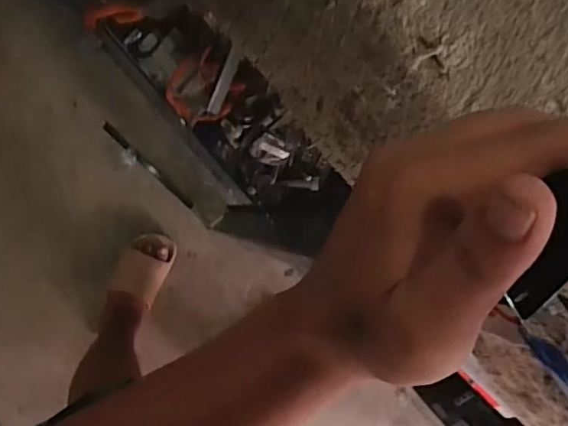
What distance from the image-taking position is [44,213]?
1118 millimetres

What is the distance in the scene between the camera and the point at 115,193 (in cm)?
113.1

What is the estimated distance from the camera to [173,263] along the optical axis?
1.138 meters

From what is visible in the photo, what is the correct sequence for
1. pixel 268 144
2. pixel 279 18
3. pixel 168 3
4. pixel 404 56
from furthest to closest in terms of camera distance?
pixel 268 144 > pixel 168 3 > pixel 279 18 > pixel 404 56

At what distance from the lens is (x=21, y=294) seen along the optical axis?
1099 mm

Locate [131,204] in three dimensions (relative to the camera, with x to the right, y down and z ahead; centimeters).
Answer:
(-32.5, -1.8, 113.4)

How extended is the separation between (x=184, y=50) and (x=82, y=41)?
9.61 inches

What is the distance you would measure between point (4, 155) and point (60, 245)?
22.5 centimetres

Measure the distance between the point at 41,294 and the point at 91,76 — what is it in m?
0.468

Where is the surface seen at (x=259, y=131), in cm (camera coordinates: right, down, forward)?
(-5.0, -15.6, 106.1)

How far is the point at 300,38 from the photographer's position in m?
0.541

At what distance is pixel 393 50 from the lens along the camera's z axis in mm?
427

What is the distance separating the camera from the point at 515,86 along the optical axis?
0.439 metres

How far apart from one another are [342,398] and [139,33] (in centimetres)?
88.7

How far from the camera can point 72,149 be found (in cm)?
112.5

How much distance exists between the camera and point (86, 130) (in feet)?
3.682

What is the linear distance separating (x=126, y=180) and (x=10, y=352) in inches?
17.28

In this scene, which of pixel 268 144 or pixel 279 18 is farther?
pixel 268 144

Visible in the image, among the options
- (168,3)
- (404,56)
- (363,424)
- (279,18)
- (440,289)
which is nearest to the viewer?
(440,289)

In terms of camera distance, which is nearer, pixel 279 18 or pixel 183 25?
pixel 279 18

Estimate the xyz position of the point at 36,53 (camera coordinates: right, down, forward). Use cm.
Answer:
(-51.4, -33.0, 110.2)

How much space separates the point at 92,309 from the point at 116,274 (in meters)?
0.091

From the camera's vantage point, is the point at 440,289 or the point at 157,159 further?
the point at 157,159
